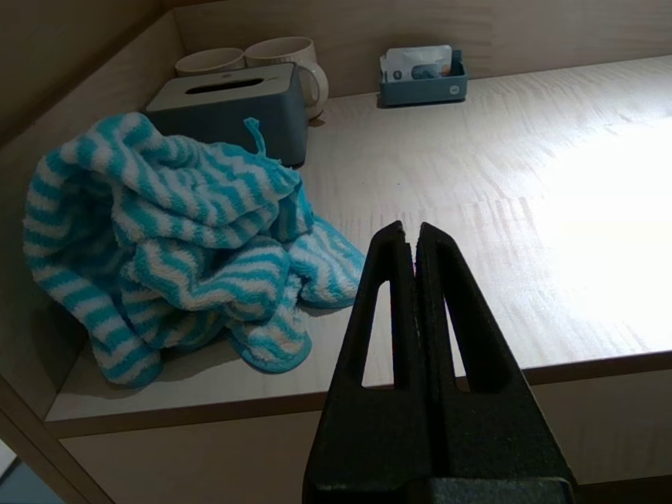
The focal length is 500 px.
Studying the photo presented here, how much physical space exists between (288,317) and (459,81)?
0.445m

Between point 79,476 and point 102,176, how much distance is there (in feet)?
0.753

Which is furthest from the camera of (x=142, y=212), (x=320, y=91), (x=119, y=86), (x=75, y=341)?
(x=320, y=91)

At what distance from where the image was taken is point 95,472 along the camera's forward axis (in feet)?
1.237

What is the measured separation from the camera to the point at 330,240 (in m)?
0.417

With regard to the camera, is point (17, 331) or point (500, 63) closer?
point (17, 331)

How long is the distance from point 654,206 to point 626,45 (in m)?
0.393

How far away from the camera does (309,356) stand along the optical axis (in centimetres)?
34.9

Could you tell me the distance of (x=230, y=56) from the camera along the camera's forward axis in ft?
2.206

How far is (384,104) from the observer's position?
68.3cm

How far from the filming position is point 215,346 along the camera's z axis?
368mm

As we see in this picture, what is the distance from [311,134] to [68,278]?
0.394 m

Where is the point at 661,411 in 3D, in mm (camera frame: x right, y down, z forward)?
(234, 115, 340)

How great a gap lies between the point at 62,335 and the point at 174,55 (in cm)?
41.6

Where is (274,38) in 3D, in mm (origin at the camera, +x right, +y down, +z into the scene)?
(-80, -283, 673)

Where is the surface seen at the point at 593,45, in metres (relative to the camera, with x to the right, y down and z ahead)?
(0.370, -0.296, 0.694)

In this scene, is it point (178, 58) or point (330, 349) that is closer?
point (330, 349)

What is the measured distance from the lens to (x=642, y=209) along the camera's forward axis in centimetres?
42.5

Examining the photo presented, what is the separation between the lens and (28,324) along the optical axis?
338 mm

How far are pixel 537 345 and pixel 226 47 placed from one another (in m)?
0.560

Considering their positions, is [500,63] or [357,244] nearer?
[357,244]

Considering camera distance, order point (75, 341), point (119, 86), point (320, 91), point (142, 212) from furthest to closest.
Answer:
1. point (320, 91)
2. point (119, 86)
3. point (75, 341)
4. point (142, 212)

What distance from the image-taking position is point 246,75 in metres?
0.581
